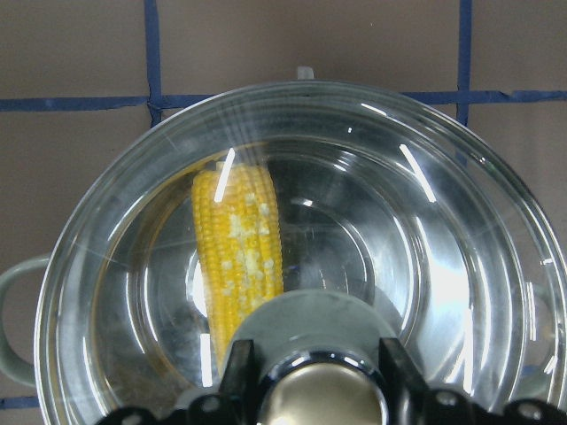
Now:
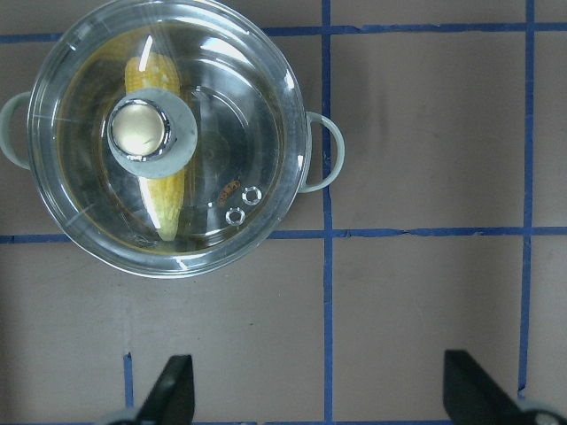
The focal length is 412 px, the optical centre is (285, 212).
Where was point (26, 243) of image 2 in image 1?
[20, 409]
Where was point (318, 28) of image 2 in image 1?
[452, 94]
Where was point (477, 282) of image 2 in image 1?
out of view
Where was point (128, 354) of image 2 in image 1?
out of view
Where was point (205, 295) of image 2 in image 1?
out of view
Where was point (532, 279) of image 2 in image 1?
out of view
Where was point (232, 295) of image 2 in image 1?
out of view
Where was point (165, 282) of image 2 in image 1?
out of view
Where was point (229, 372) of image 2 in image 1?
out of view
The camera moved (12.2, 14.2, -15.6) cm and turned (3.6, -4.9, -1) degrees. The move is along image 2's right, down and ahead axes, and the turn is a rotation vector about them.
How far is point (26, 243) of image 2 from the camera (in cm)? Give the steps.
Match in image 1: (20, 409)
Lens distortion: small
Without the rotation = (20, 409) rotated by (-3.6, 4.9, 1) degrees = (57, 427)
Parallax in y = 427 - 243 = 184 px
Pixels from centre = 427 - 212 = 215 px
Depth = (focal length × move down - pixels from centre × move ahead) / parallax = (412 × 14.2 - 215 × (-15.6)) / 184 = (5850.4 - (-3354)) / 184 = 9204.4 / 184 = 50.0 cm
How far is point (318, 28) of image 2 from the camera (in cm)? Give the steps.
Match in image 1: (452, 94)
Lens distortion: small
Without the rotation = (452, 94) rotated by (-3.6, 4.9, 1) degrees = (493, 121)
Parallax in x = 493 - 318 = 175 px
Pixels from centre = 493 - 285 = 208 px
Depth = (focal length × move right - pixels from centre × move ahead) / parallax = (412 × 12.2 - 208 × (-15.6)) / 175 = (5026.4 - (-3244.8)) / 175 = 8271.2 / 175 = 47.3 cm
